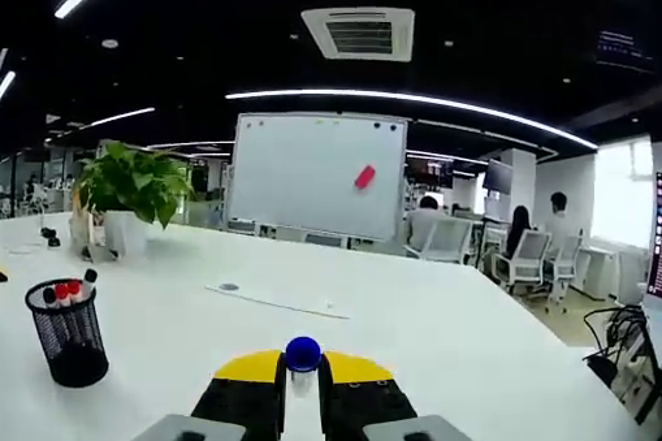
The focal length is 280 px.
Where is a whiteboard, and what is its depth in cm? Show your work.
Position in the image: (299, 161)
Edge pixels: (311, 229), (324, 113)
Apparent size = sqrt((324 - 311)^2 + (229 - 113)^2) = 117 px
Real size ≈ 62.3 cm
Distance from the camera = focal length * real size / apparent size = 280 * 62.3 / 117 = 149.1 cm
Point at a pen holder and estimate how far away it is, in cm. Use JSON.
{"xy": [68, 331], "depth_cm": 18.8}
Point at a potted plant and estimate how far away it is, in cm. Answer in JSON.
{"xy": [137, 187], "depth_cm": 63.2}
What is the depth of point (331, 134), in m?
1.351
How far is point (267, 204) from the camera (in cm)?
149.9
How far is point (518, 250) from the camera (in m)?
2.108
